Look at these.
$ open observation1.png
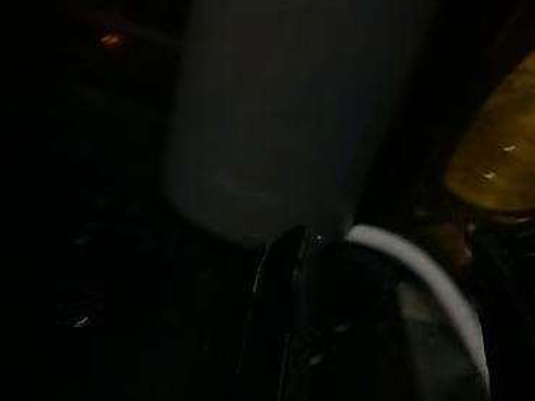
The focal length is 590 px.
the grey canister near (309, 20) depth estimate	9.6 inches
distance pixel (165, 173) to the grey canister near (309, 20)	5.1 inches
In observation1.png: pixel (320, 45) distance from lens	9.9 inches
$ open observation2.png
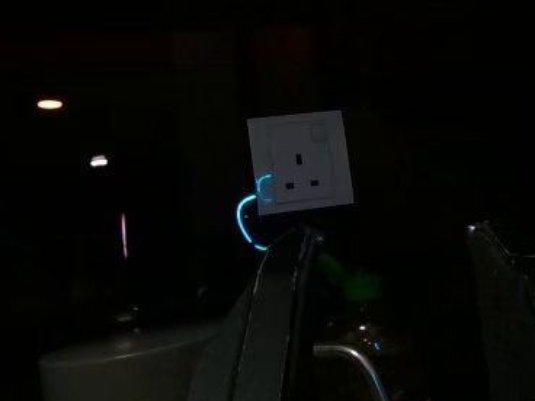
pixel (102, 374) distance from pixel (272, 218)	7.9 inches
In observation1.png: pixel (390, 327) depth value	11.6 inches
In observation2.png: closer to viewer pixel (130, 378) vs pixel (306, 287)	pixel (306, 287)
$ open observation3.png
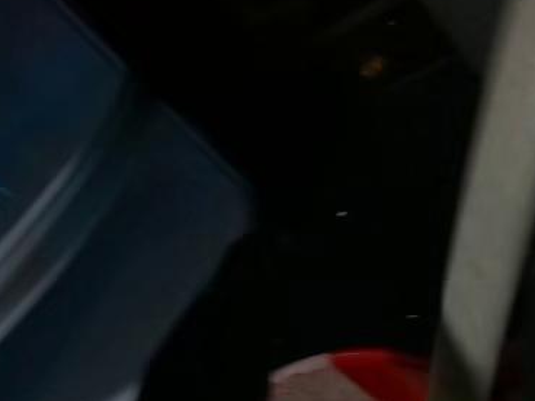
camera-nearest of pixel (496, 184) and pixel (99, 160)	pixel (496, 184)
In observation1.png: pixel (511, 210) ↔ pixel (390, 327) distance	5.2 inches
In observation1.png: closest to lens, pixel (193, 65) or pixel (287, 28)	pixel (287, 28)
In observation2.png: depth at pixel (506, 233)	3.7 inches
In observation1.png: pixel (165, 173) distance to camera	13.1 inches
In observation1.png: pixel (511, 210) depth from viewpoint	14.4 inches
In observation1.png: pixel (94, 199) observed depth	12.0 inches
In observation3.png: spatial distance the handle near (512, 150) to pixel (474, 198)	0.4 inches
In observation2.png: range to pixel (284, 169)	20.2 inches
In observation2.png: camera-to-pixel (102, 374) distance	14.4 inches
